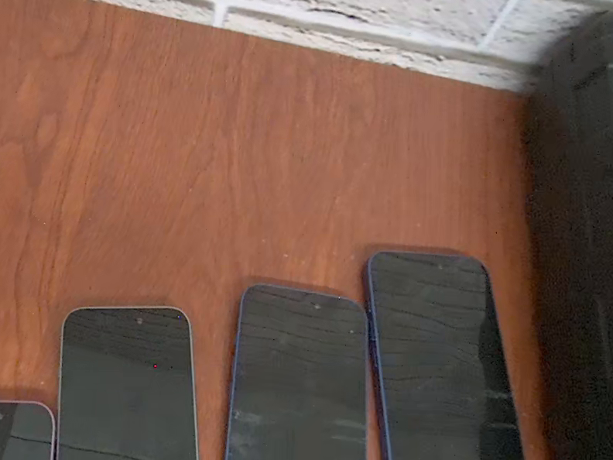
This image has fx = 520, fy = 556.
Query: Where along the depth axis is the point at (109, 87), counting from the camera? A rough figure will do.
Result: 15 inches
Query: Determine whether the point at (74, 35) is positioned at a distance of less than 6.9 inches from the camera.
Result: No
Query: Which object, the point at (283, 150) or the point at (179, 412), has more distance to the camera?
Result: The point at (283, 150)
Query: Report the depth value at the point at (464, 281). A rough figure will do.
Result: 14 inches
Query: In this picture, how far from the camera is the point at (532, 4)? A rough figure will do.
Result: 18 inches
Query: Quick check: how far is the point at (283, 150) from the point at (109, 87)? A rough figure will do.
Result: 5 inches
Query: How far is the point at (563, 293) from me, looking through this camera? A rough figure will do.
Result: 14 inches
